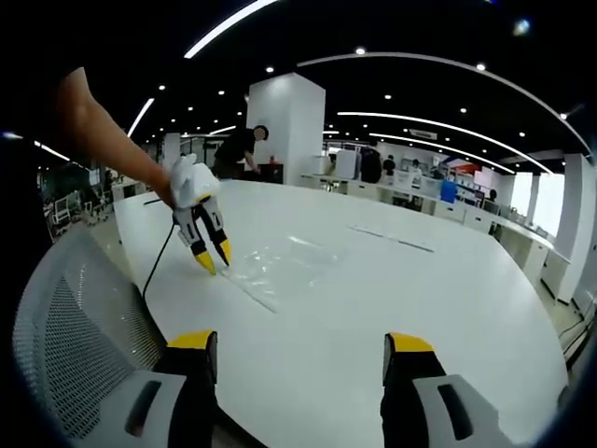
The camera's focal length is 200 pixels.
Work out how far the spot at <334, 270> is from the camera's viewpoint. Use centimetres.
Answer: 38 centimetres
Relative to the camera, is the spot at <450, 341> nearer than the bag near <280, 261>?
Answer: yes
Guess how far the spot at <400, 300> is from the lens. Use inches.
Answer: 11 inches
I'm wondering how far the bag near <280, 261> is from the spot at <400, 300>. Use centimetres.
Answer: 24 centimetres
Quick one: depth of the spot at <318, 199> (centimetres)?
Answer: 104 centimetres
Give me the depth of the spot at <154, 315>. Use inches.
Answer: 8 inches
